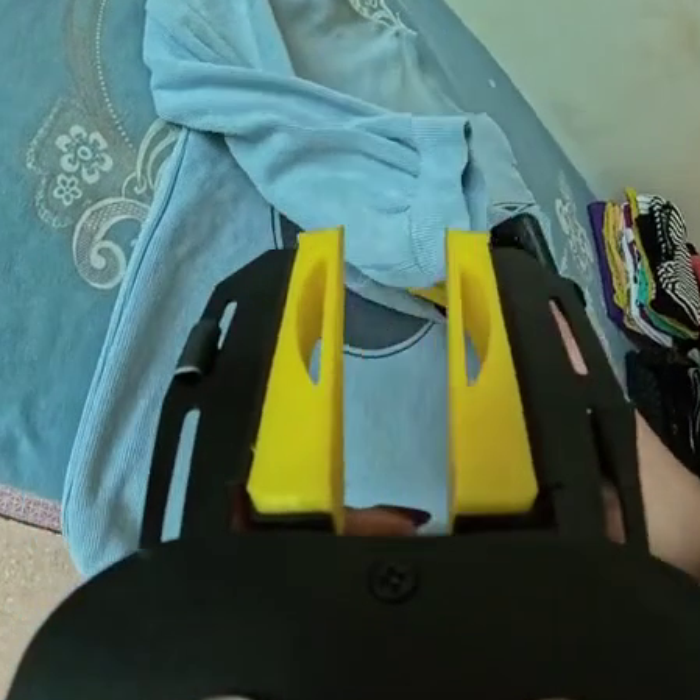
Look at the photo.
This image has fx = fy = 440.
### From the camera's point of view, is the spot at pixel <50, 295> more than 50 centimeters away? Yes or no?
no

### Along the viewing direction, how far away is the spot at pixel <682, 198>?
121 centimeters

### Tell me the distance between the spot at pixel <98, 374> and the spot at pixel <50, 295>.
5 centimeters

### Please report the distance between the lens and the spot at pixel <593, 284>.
97 centimeters

